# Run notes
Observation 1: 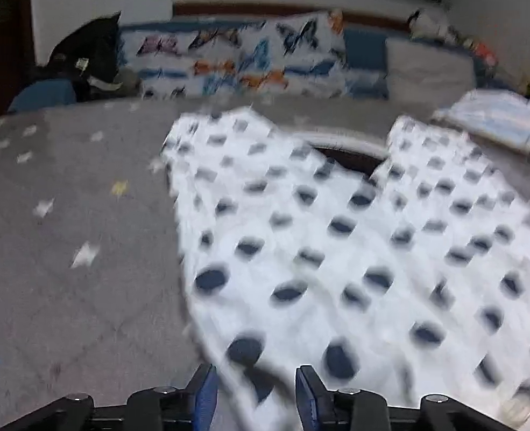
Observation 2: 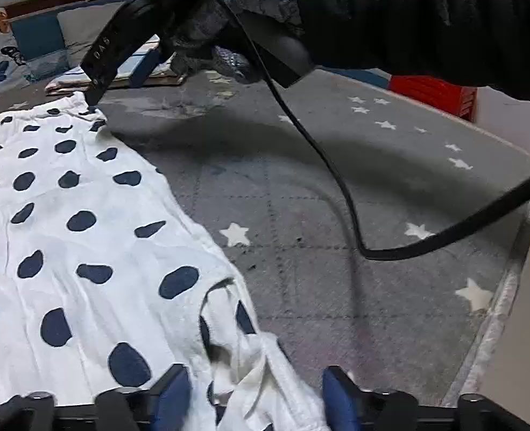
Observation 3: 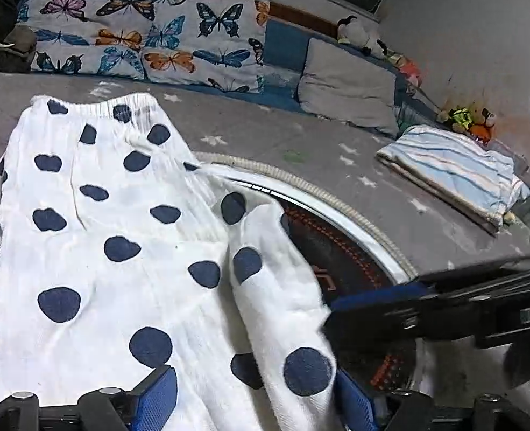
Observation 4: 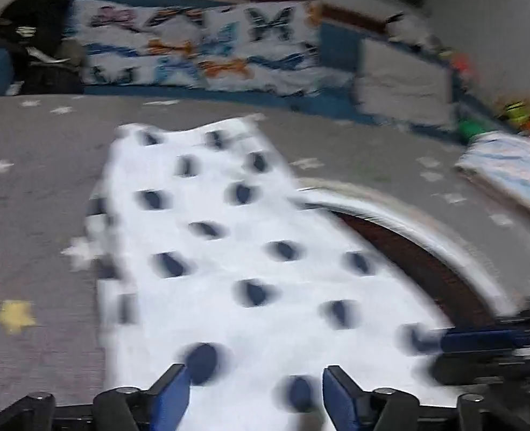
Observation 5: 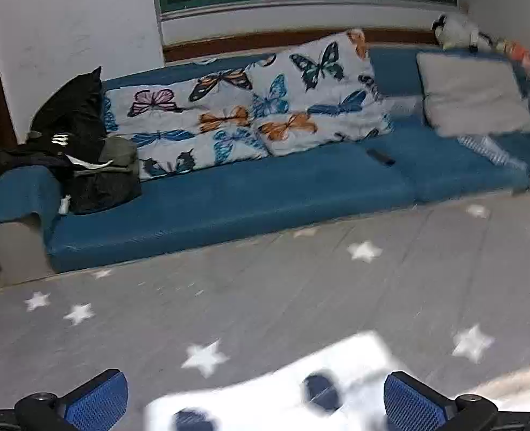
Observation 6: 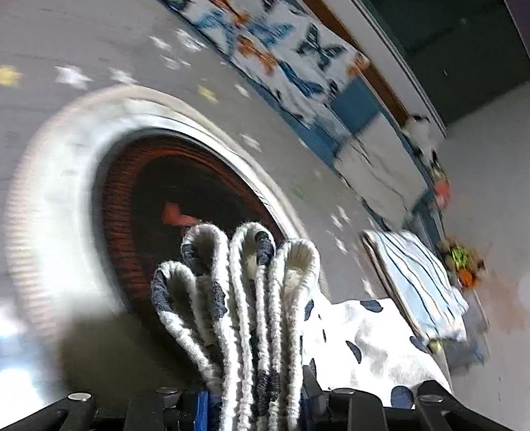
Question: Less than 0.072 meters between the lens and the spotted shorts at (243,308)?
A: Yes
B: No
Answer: B

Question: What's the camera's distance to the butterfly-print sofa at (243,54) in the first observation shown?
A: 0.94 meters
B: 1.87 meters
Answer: B

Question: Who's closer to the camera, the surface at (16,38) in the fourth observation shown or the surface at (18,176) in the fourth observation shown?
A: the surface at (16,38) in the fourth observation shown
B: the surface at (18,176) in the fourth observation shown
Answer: B

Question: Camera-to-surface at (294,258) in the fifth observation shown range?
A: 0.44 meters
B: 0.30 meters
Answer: B

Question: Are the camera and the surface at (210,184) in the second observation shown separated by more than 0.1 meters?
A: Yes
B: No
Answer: A

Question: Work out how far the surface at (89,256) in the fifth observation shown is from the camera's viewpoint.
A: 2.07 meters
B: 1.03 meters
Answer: B

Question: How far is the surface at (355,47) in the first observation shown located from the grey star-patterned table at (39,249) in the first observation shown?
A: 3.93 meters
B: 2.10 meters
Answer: B

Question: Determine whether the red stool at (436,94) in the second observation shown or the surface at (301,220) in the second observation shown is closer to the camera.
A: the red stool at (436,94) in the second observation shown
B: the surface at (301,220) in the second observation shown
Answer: B

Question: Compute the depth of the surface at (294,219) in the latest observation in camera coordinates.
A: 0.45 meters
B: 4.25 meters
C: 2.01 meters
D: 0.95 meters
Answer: A

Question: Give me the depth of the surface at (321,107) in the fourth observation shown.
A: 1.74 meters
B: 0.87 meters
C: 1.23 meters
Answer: A

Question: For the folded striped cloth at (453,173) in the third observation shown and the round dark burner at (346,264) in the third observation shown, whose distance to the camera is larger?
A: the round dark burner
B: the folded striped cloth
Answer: B

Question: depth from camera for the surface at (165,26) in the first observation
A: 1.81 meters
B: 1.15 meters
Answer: A

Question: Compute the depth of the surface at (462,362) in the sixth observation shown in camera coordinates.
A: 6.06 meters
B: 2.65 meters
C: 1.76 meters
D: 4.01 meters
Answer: C

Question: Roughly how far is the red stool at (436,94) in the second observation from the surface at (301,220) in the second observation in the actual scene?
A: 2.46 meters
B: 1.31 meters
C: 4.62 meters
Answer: B

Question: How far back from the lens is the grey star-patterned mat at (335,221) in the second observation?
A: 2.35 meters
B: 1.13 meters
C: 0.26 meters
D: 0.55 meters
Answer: C

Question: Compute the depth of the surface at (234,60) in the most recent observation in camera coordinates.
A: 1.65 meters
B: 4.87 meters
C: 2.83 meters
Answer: A

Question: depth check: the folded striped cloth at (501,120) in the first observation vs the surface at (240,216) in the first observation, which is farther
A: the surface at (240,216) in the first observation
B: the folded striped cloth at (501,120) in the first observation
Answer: B

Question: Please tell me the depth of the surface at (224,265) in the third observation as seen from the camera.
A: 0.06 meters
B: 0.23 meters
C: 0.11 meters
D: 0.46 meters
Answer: B

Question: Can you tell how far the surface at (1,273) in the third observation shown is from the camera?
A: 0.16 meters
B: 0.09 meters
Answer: A

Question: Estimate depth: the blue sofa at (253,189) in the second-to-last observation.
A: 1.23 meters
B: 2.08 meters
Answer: A

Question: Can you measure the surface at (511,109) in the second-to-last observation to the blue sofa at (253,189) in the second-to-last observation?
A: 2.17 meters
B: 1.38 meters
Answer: B

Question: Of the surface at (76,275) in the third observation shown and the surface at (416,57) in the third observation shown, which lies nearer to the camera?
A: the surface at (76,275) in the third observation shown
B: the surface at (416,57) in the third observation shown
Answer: A

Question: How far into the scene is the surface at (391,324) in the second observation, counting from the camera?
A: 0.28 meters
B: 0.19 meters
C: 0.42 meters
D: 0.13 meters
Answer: B

